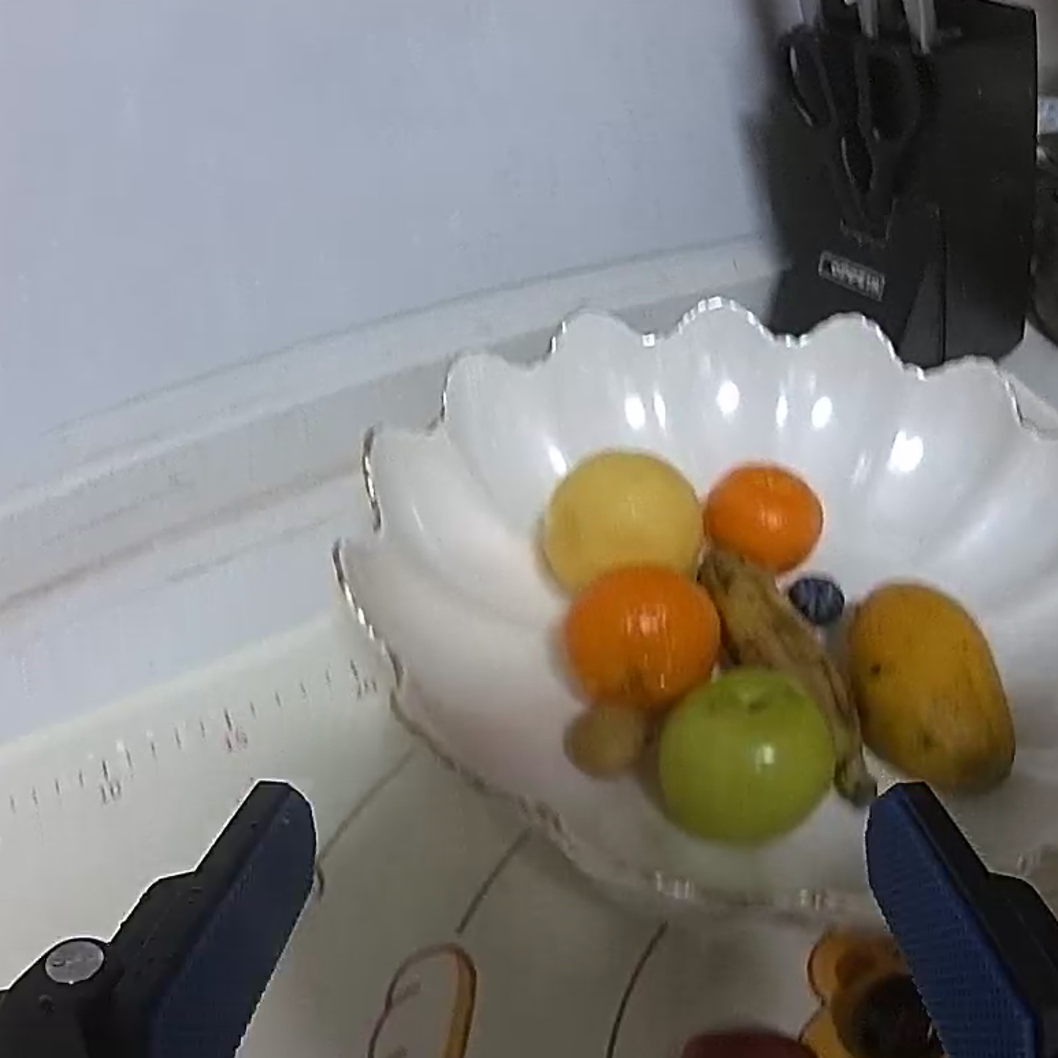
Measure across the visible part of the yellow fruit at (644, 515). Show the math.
Real span ≈ 5.5 cm
Opposite edges: (540, 530), (702, 507)
Apparent span = √((702 - 540)² + (530 - 507)²) = 164 px
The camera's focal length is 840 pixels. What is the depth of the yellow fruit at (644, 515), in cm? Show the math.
Distance = focal length × real span / apparent span = 840 × 5.5 / 164 = 28.2 cm
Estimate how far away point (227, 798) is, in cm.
24.7
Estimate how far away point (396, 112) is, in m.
0.314
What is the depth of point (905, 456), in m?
0.346
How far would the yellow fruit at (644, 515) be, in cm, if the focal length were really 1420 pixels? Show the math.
Distance = focal length × real span / apparent span = 1420 × 5.5 / 164 = 47.6 cm
